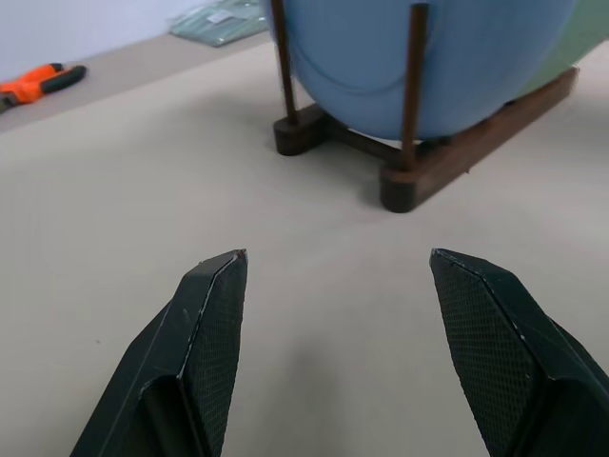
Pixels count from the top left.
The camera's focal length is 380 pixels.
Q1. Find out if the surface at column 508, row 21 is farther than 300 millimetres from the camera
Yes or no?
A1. No.

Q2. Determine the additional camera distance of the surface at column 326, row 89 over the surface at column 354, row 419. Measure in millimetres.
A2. 109

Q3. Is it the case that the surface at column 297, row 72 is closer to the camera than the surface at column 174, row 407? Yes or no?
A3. No.

